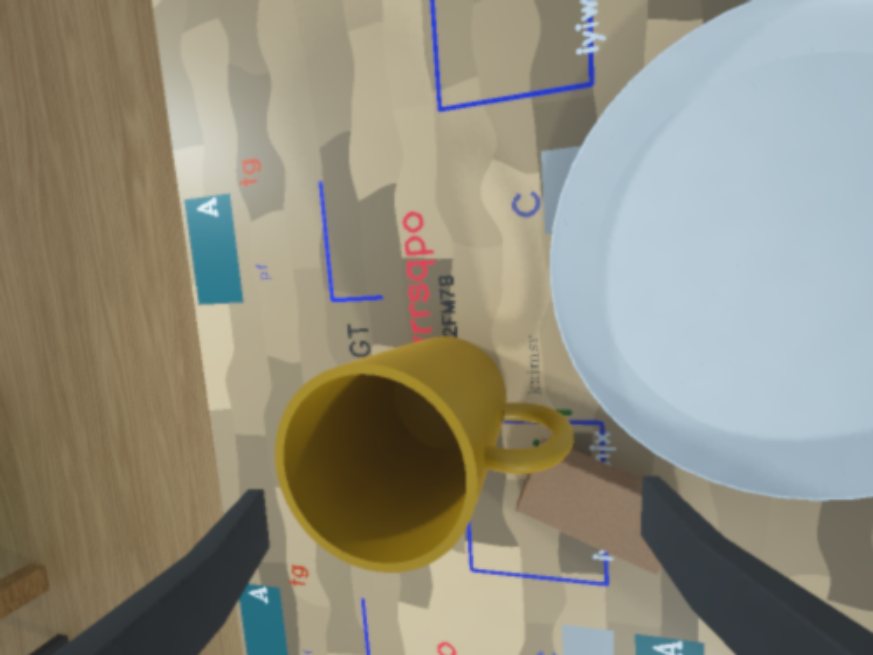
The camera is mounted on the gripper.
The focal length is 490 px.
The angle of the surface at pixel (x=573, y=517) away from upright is 90 degrees.
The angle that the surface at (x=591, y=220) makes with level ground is 21 degrees.
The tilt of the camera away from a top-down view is 19 degrees.
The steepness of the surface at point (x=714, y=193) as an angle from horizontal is 0 degrees.
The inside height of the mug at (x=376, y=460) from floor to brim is 11.0 centimetres.
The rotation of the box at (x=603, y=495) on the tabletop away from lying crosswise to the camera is 19 degrees.
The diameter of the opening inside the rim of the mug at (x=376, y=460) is 8.0 centimetres.
